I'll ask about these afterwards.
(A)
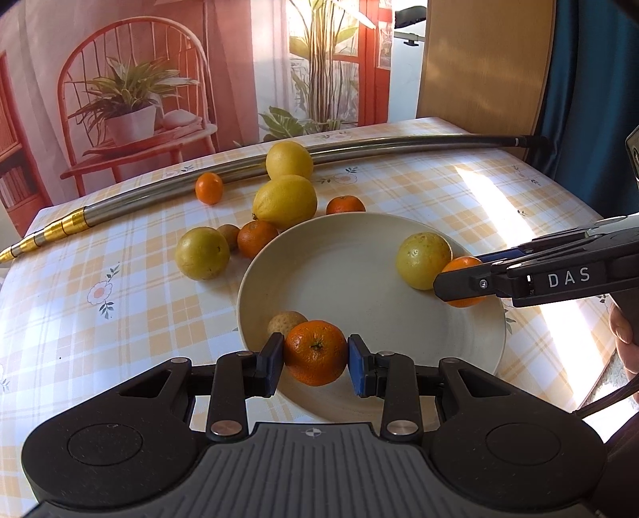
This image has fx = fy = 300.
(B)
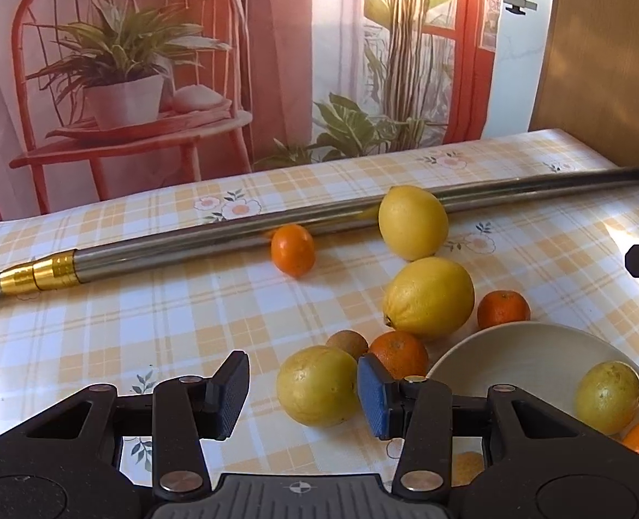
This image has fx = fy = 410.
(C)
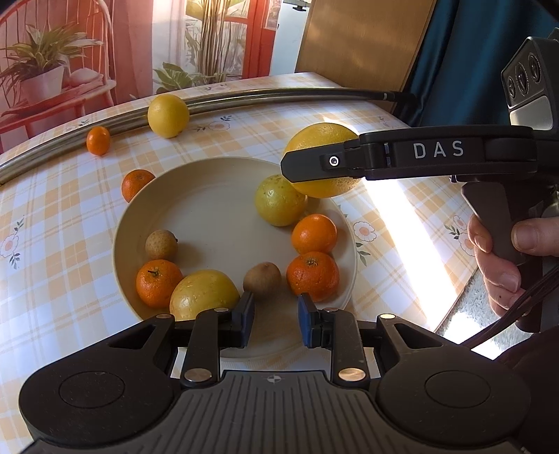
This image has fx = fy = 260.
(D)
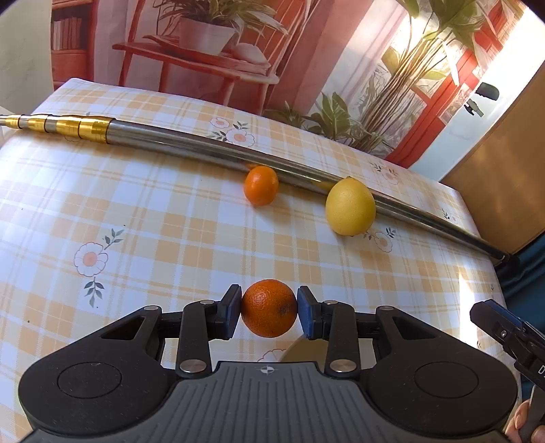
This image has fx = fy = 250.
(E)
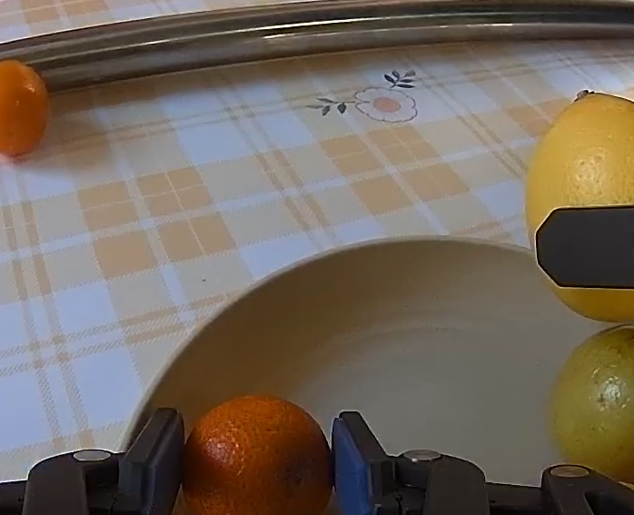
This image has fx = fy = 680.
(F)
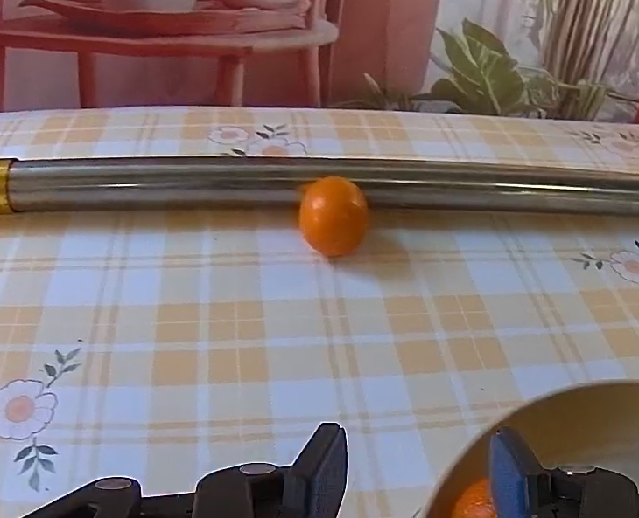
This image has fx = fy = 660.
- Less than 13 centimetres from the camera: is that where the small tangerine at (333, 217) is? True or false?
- False.
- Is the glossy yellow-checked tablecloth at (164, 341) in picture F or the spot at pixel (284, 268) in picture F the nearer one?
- The glossy yellow-checked tablecloth at (164, 341) in picture F.
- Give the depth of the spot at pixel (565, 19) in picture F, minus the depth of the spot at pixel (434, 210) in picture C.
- 39.5 centimetres.
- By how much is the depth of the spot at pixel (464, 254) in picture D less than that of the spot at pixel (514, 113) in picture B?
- 43.3 centimetres.
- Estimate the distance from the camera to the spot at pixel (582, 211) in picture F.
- 36.7 centimetres.
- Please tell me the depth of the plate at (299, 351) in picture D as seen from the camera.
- 17.0 centimetres.
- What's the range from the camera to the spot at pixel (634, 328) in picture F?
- 30.1 centimetres.
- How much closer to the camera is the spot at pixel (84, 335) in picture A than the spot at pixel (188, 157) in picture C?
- 8.8 centimetres.
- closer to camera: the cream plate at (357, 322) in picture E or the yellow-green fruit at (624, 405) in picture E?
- The yellow-green fruit.
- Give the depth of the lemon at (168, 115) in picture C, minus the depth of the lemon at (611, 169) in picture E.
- 12.4 centimetres.
